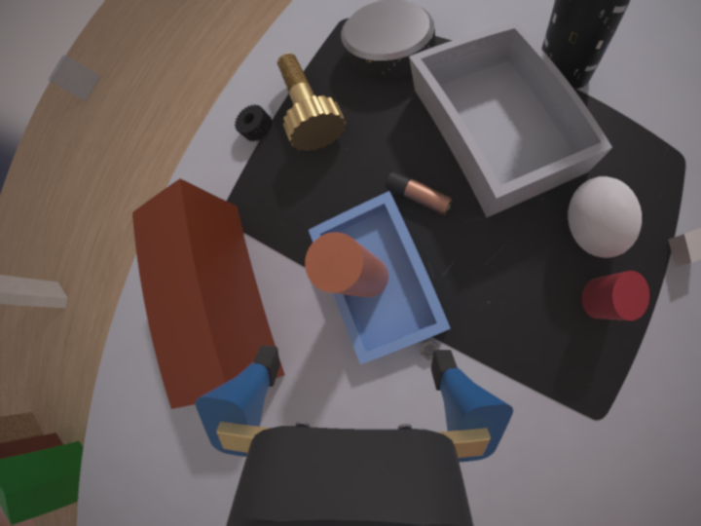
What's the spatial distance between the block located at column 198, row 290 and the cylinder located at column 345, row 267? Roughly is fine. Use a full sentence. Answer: Going straight from the block located at column 198, row 290 to the cylinder located at column 345, row 267 covers 10 cm.
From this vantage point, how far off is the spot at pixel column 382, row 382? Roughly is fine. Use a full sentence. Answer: Relative to the camera, the spot at pixel column 382, row 382 sits at a depth of 24 cm.
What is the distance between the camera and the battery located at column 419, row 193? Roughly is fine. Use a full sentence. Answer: The battery located at column 419, row 193 is at a depth of 24 cm.
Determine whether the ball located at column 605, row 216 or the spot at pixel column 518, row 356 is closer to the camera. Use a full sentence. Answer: In the depth comparison of the ball located at column 605, row 216 and the spot at pixel column 518, row 356, the closer one is the ball located at column 605, row 216.
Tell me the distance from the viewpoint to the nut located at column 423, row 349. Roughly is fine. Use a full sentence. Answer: The nut located at column 423, row 349 appears at a camera distance of 23 cm.
